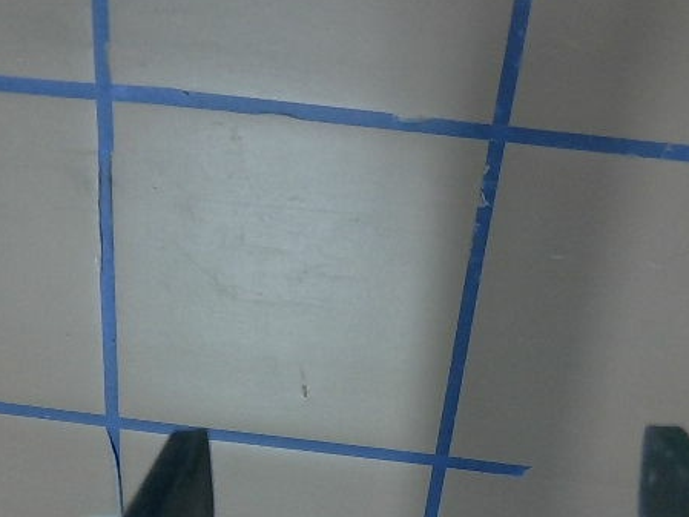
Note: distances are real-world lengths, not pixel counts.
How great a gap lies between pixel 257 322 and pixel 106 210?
12.0 cm

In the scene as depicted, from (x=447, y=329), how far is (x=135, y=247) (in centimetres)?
21.0

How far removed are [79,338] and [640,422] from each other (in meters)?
0.389

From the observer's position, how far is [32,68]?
1.441 feet

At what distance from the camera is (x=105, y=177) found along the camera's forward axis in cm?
45.8

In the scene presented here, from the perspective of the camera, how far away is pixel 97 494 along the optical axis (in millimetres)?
545

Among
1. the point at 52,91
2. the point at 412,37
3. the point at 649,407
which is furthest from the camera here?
the point at 649,407

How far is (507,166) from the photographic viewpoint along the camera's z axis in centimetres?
43.2

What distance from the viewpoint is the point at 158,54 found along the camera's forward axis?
42.9 cm

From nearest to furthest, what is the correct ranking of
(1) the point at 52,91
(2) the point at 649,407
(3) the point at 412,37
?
(3) the point at 412,37 < (1) the point at 52,91 < (2) the point at 649,407

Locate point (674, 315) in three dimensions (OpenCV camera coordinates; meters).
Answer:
(0.212, 0.037, 0.453)

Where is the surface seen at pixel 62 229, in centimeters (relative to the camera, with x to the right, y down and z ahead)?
(-18.3, -1.9, 47.3)

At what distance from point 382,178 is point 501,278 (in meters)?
0.099

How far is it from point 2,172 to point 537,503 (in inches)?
16.85

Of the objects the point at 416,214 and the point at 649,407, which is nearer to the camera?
the point at 416,214

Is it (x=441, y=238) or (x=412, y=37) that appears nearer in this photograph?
(x=412, y=37)

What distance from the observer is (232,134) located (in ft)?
1.446

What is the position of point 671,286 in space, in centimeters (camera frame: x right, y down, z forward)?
(20.7, 1.7, 44.7)

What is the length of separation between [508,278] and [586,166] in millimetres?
84

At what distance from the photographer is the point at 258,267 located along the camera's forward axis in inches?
18.44

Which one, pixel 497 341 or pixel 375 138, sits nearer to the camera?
pixel 375 138

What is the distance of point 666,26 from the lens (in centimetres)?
39.6

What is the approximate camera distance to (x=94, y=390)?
1.682 ft
